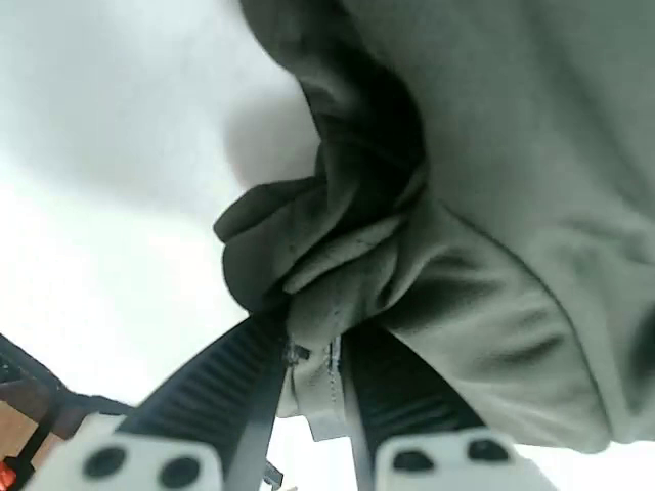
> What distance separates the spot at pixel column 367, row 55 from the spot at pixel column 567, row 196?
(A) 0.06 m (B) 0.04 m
A
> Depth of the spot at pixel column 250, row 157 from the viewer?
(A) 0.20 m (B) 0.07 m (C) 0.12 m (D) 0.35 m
C
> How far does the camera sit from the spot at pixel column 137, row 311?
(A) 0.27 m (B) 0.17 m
B
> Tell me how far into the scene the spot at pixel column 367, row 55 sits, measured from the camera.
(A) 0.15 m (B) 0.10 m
B
